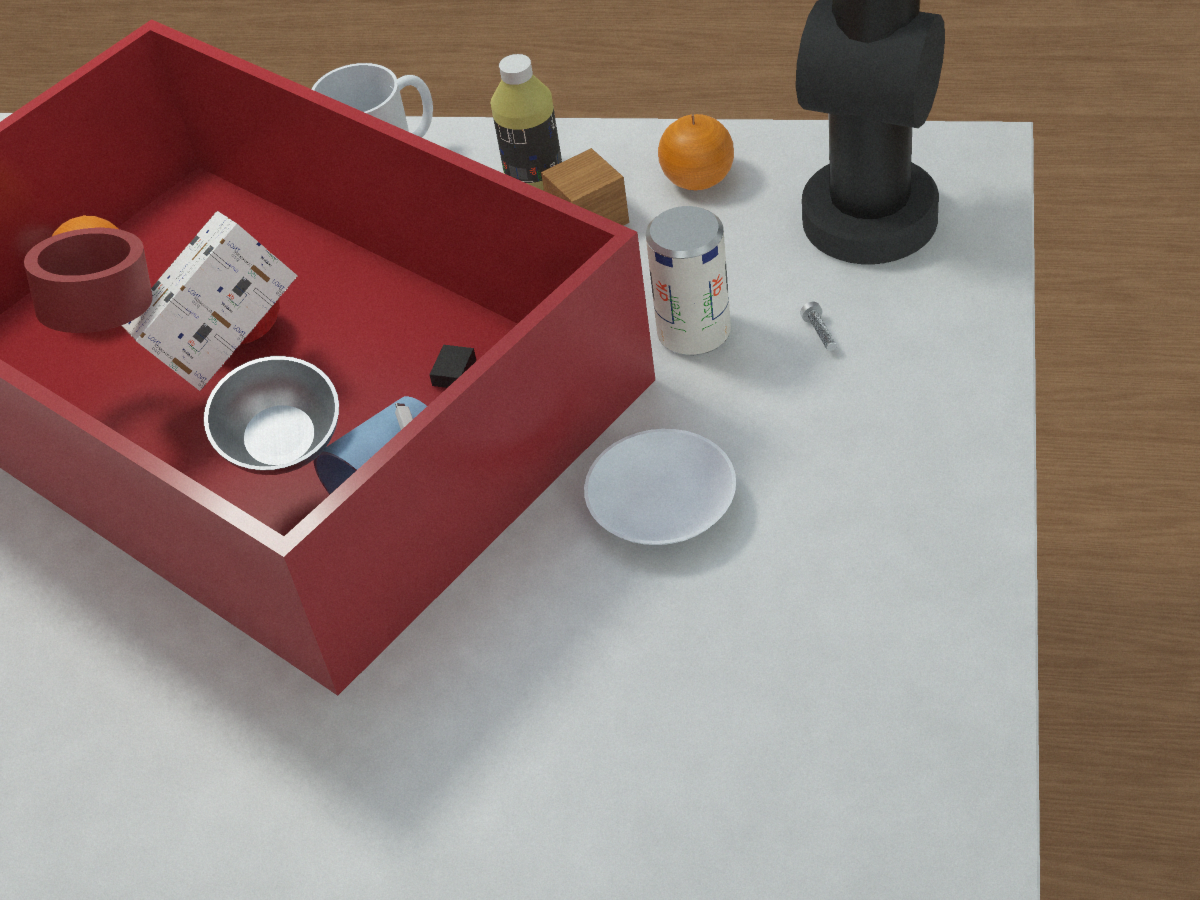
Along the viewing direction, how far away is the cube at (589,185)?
1.61 m
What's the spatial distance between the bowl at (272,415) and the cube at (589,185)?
0.39 m
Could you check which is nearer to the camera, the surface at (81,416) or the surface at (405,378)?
the surface at (81,416)
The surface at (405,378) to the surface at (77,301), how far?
0.29 m
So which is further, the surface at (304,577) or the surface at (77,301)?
the surface at (77,301)
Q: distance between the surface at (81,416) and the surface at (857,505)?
0.61 m
